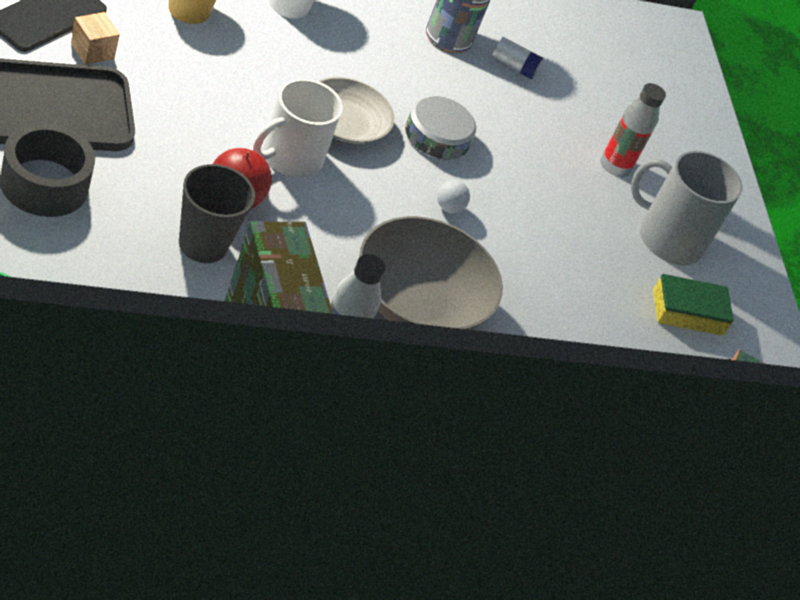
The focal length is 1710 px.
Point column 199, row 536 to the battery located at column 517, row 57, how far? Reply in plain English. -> Best guess: 1.05 metres.
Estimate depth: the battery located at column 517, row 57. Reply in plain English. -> I'd estimate 2.24 metres.
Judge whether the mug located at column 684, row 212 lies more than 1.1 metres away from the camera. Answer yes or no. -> Yes.
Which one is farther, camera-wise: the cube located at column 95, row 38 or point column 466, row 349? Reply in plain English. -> The cube located at column 95, row 38 is the more distant one.
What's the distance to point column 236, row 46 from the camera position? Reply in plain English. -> The depth is 2.14 metres.
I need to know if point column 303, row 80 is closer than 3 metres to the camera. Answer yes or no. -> Yes.
